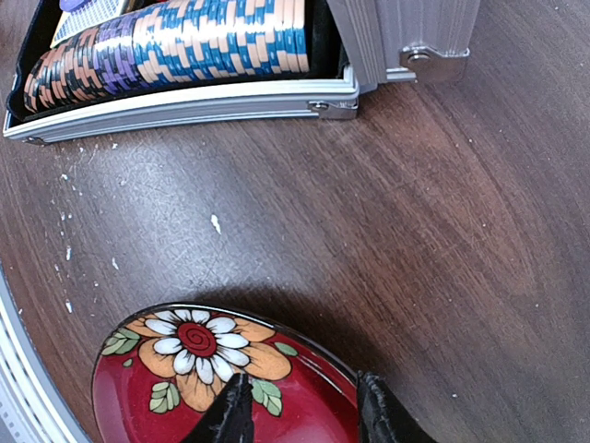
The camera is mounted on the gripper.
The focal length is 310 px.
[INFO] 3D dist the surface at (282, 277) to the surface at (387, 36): 10 cm.
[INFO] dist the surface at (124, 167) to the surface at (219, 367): 11 cm.
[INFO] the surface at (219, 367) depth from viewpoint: 12 cm.
